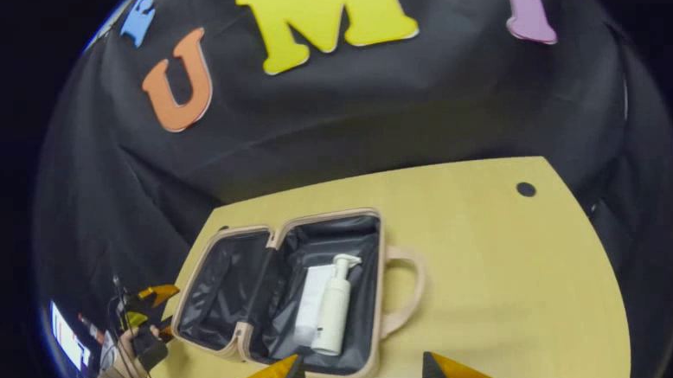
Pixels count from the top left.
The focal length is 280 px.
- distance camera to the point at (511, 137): 23.0 inches
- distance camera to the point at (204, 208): 38.7 inches
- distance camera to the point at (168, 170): 34.5 inches
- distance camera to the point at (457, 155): 25.9 inches
